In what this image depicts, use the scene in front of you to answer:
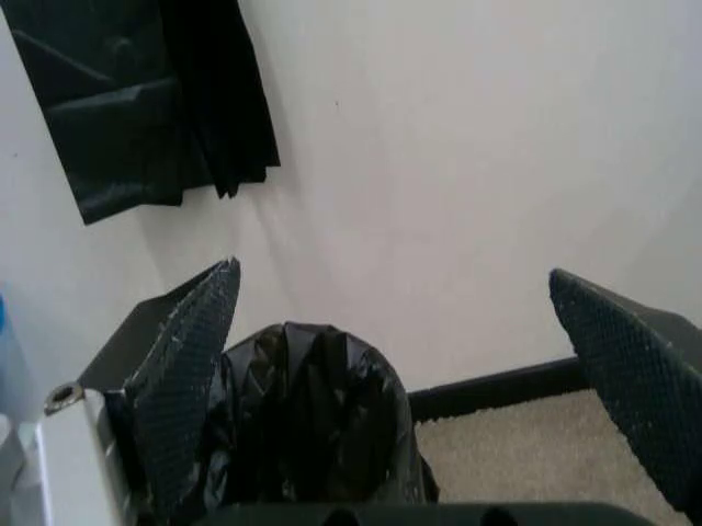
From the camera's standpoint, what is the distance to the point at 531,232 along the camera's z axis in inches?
21.46

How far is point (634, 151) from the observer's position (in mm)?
499

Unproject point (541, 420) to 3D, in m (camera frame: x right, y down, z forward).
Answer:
(0.330, 0.197, 0.595)

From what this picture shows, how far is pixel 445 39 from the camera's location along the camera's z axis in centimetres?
47.3

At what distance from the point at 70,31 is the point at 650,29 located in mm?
727

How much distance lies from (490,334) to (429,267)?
14.5 cm

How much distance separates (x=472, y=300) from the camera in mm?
586

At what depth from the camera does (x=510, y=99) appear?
490 mm

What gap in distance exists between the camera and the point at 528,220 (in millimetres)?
540

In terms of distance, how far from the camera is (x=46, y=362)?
0.659 meters

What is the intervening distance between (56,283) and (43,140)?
0.183m

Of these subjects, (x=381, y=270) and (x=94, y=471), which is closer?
(x=94, y=471)

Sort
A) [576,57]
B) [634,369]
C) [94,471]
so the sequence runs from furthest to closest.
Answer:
[576,57] > [634,369] > [94,471]

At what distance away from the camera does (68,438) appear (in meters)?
0.061

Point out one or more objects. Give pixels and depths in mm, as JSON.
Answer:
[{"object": "bag", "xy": [301, 422], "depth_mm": 391}]

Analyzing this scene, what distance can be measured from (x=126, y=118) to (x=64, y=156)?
81 mm

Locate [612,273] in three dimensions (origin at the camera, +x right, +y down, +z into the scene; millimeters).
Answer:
(422, 11, 556)

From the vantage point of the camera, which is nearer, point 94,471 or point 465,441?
point 94,471
